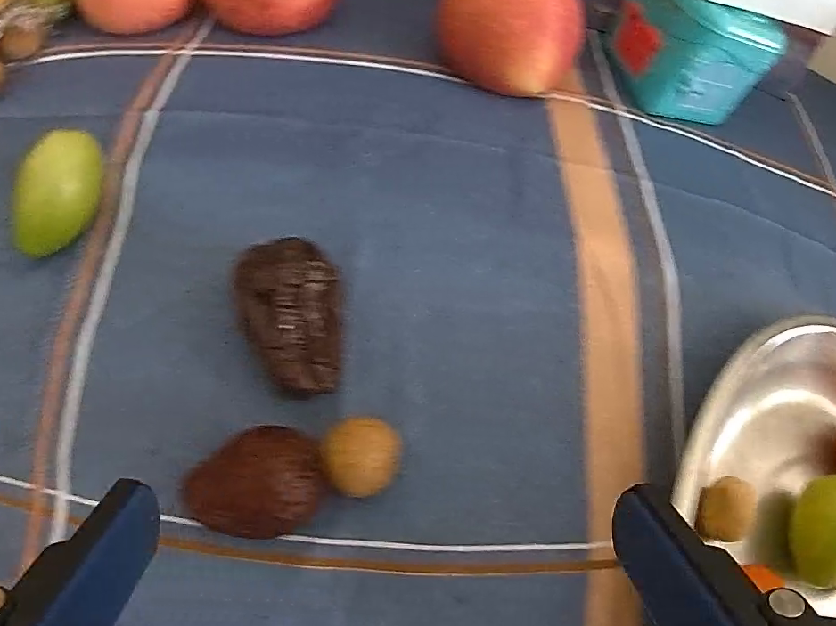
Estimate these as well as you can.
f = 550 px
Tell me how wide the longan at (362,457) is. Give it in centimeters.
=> 2.5 cm
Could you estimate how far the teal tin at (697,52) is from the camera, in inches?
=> 9.0 in
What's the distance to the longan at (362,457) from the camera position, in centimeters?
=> 16.3 cm
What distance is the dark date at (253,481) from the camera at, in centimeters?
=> 15.2 cm
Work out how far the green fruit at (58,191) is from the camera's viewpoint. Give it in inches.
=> 7.1 in
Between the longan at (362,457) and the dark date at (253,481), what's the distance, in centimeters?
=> 3.4 cm
